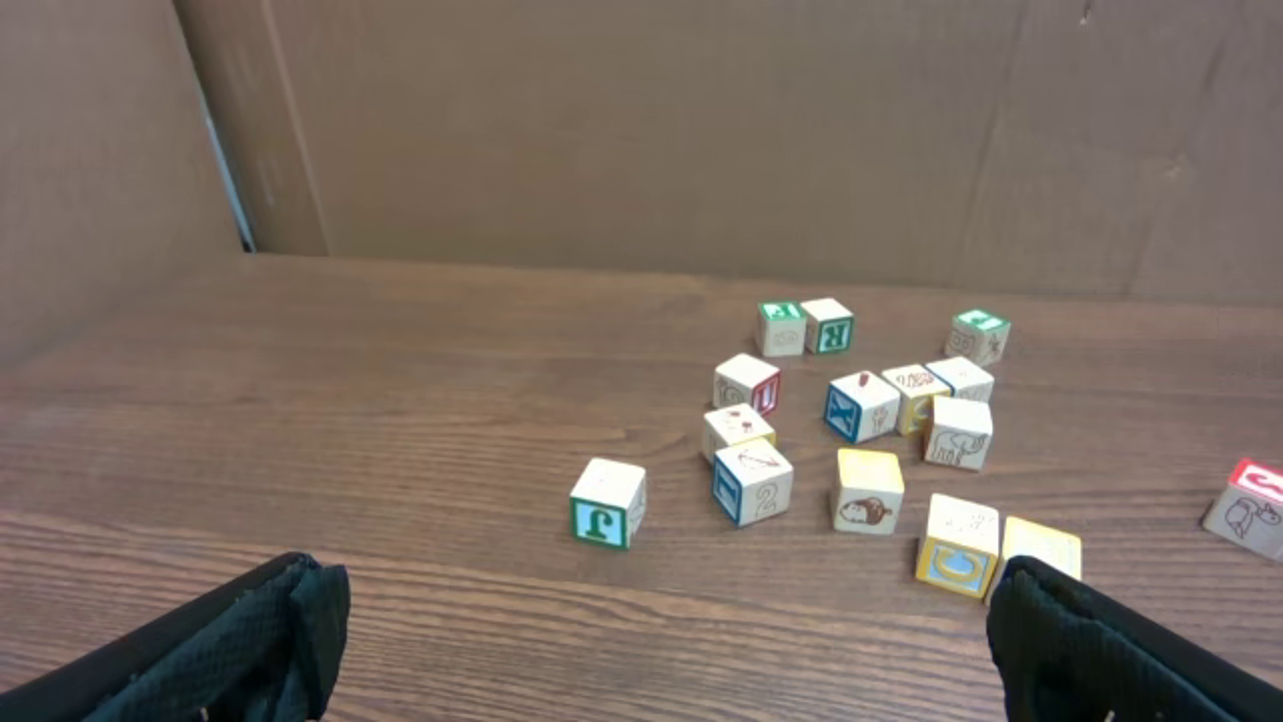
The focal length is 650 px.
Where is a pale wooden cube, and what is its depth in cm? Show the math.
Position in the image: (867, 498)
Endpoints: (863, 533), (871, 451)
Size in pixels = √((871 − 863)² + (533 − 451)²) = 82 px
Actual size ≈ 4.1 cm
Depth = focal length × actual size / size in pixels = 650 × 4.1 / 82 = 32.5 cm
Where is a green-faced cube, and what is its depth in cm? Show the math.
Position in the image: (608, 494)
Endpoints: (599, 545), (615, 462)
Size in pixels = √((615 − 599)² + (545 − 462)²) = 85 px
Actual size ≈ 4.2 cm
Depth = focal length × actual size / size in pixels = 650 × 4.2 / 85 = 32.1 cm
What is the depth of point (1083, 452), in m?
0.385
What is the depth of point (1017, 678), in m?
0.088
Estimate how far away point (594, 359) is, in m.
0.488
